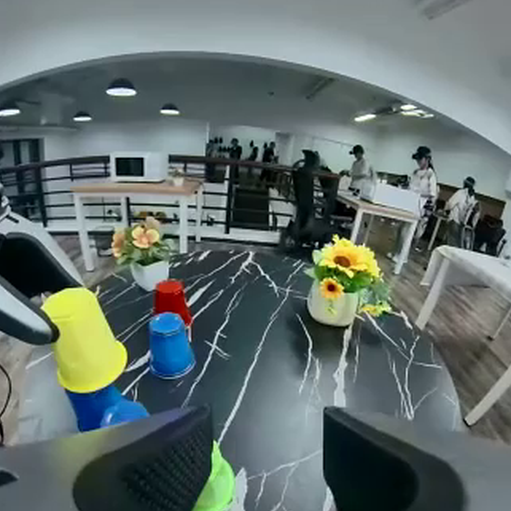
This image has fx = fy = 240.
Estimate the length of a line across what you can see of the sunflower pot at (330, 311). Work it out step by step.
True span ≈ 10.5 cm
Opposite edges: (307, 299), (355, 312)
Span in pixels = sqrt((355 - 307)^2 + (312 - 299)^2) = 50 px
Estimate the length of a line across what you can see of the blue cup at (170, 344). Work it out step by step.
True span ≈ 5.5 cm
Opposite edges: (151, 346), (189, 344)
Span in pixels = sqrt((189 - 151)^2 + (346 - 344)^2) = 38 px
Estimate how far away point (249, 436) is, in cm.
27.8
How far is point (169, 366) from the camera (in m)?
0.333
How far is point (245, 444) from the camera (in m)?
0.268
